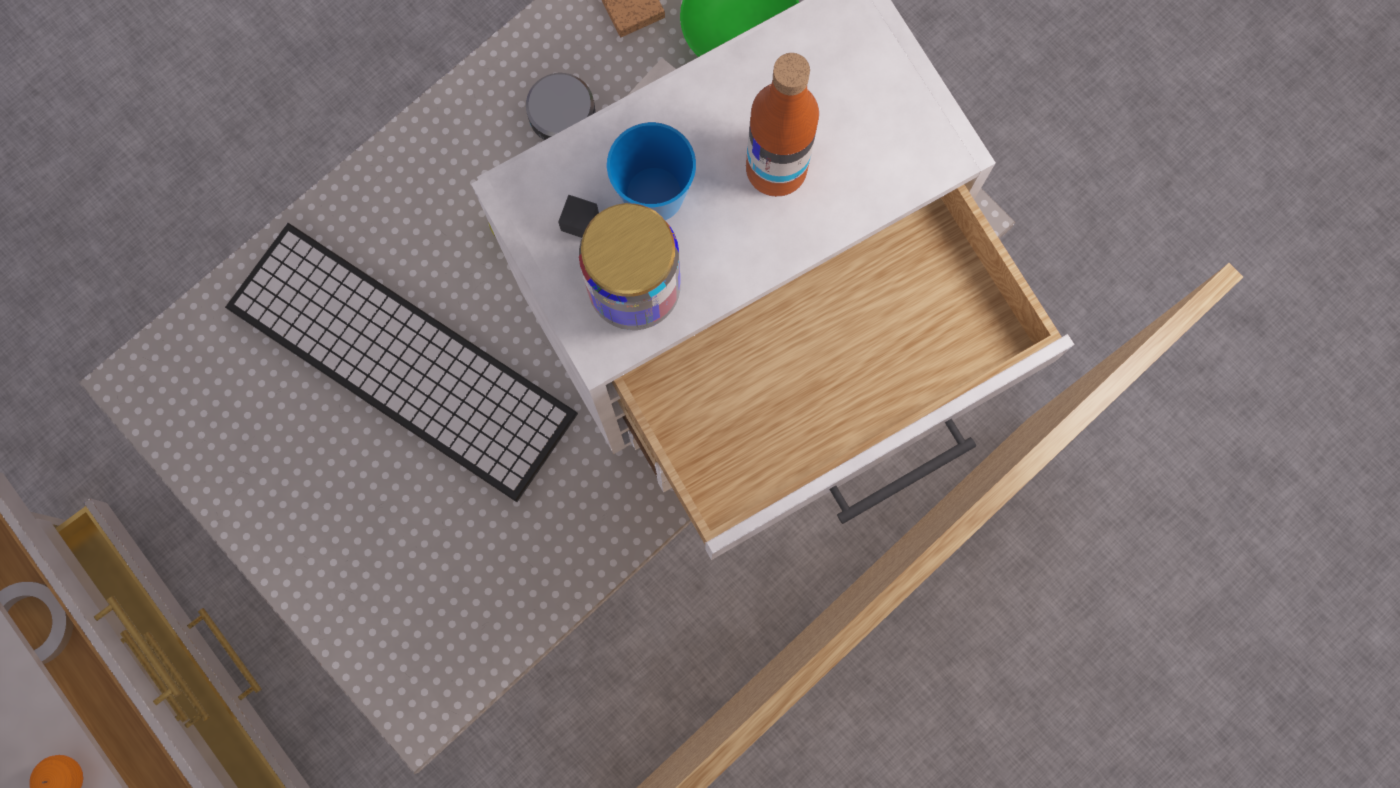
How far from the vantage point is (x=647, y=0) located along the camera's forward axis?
185.1 centimetres

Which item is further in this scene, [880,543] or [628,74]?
[880,543]

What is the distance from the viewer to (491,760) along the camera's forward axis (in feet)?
7.512

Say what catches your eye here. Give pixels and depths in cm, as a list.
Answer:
- can (558, 103): 181.0 cm
- cube (577, 215): 136.8 cm

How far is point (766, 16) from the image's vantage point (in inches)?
73.41

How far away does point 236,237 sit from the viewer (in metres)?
2.450

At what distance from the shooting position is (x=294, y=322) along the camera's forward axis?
177.8 centimetres

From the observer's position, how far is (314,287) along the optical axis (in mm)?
1784

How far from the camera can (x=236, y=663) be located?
2260mm

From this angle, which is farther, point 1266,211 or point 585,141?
point 1266,211

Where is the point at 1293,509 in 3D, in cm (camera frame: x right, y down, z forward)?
(96.3, 18.7, 236.6)

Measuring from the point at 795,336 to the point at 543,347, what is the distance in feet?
1.401

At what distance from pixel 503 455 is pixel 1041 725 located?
1.054 metres

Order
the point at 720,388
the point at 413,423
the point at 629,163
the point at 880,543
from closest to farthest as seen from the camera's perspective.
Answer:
1. the point at 629,163
2. the point at 720,388
3. the point at 413,423
4. the point at 880,543

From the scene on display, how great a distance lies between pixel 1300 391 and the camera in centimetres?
240.2

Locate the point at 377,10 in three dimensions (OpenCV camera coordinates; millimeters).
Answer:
(-559, -665, 2527)

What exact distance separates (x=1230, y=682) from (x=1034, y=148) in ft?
3.059

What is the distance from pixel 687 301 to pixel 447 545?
0.534 m
